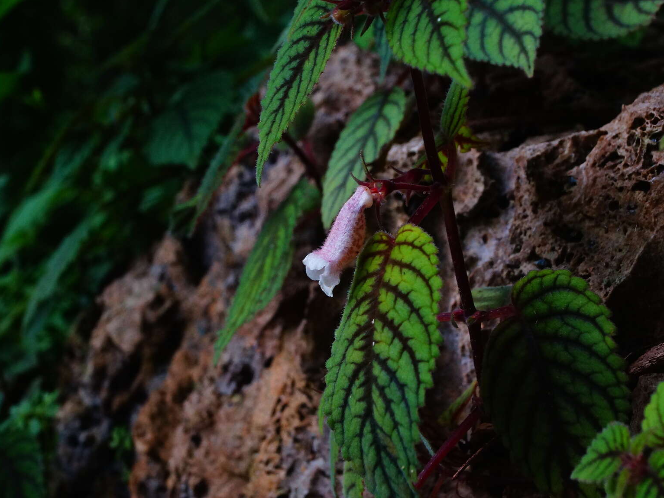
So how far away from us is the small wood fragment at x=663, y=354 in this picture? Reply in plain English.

The distance between the lens and the small wood fragment at x=663, y=354 is 240 millimeters.

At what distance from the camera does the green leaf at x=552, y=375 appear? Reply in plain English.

Relative to the camera, the green leaf at x=552, y=375 sits at a depth of 225 millimeters.

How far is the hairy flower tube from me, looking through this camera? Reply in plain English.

The z-distance from the camera to the hairy flower tube is 236 millimeters.

